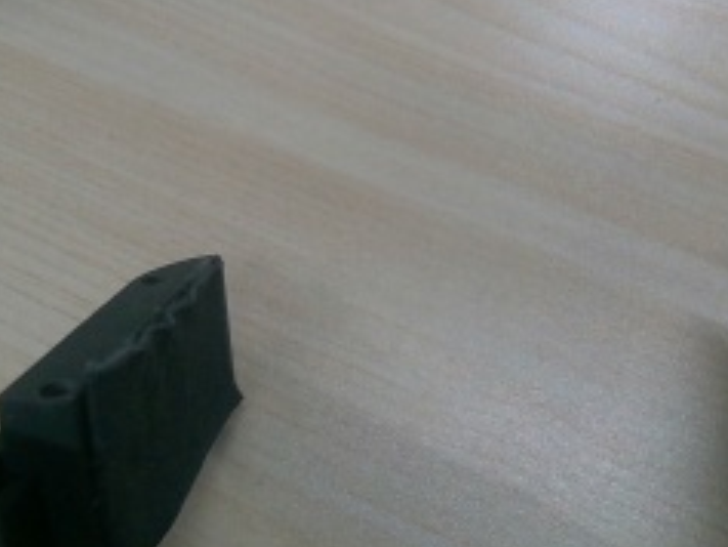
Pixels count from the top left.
What's the depth to point (665, 450)? 9.6 cm
What's the depth to point (618, 394)? 10.0 cm
What's the depth to point (591, 428)? 9.9 cm
What's the depth to point (416, 47)? 13.4 cm
What's the depth to point (560, 456)? 9.7 cm
